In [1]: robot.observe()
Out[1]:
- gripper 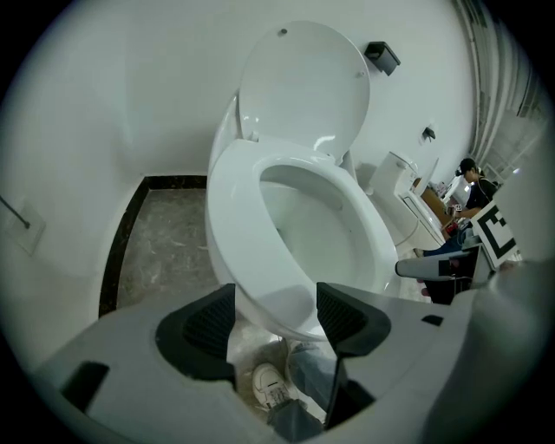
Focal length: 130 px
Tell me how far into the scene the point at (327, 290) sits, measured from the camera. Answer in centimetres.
The depth is 7.7cm.

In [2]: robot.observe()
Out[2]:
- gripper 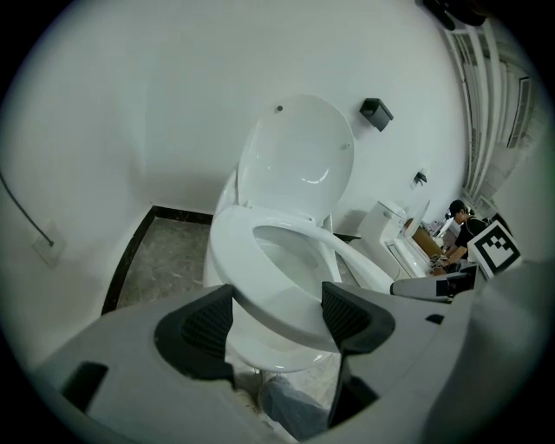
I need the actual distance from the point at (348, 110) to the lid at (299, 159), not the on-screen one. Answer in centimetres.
My estimate is 55.0cm.

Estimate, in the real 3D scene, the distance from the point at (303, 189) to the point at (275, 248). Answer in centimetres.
Estimated: 23.7cm.

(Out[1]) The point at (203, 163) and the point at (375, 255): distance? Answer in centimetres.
I'd say 80.7cm.

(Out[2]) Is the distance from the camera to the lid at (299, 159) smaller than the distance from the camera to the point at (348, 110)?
yes

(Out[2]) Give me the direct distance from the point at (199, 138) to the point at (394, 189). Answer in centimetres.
Best guess: 164.3cm.

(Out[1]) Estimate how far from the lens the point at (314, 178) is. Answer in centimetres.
That's 34.3cm.

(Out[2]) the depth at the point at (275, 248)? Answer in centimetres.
About 47.9cm.

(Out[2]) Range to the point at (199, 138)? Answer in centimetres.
50.7cm, roughly.

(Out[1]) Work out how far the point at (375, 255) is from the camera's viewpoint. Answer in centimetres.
That's 21.1cm.

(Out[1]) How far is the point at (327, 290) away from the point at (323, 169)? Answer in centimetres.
31.5cm or so.

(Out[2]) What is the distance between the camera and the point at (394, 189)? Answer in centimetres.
Looks like 104.7cm.

